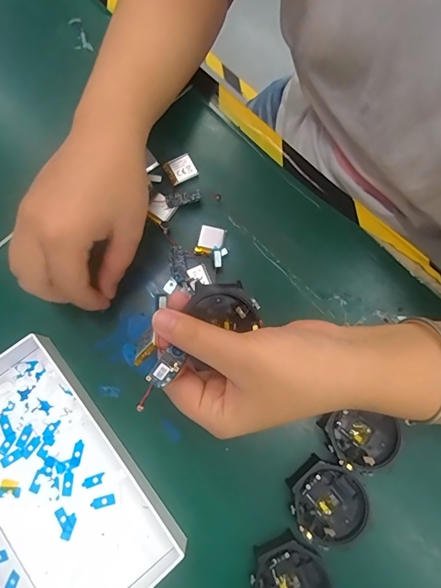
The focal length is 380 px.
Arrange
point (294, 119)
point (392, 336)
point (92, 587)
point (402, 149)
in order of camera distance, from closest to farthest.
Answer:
1. point (392, 336)
2. point (92, 587)
3. point (402, 149)
4. point (294, 119)

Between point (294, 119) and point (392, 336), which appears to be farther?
point (294, 119)

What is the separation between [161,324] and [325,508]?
0.561 feet

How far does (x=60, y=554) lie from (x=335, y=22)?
0.396m

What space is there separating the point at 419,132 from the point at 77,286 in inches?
9.85

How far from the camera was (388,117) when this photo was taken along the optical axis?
0.268 m

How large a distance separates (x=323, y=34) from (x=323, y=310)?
196 millimetres

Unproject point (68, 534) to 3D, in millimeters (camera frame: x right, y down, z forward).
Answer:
(-102, 161, 255)

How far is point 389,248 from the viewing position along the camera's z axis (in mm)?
295

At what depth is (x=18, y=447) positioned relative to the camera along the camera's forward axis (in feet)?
0.876

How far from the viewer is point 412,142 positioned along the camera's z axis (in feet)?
0.878

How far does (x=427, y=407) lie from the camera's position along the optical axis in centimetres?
20.8

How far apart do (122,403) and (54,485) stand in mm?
69

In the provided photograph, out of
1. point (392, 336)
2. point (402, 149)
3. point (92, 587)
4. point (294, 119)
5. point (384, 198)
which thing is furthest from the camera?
point (294, 119)

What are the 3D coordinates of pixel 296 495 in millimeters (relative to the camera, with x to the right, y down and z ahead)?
(50, 133, 255)

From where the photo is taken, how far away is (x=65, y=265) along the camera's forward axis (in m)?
0.226

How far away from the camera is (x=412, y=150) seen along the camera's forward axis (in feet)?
0.892

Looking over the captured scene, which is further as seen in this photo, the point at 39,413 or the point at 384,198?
the point at 384,198

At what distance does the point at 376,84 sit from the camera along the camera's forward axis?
25.6 centimetres

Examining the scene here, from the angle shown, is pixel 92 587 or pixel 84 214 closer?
pixel 84 214

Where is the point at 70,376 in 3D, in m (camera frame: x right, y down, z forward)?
(-0.110, 0.060, 0.277)

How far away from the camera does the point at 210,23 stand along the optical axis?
0.302 meters

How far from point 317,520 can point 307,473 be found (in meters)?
0.030
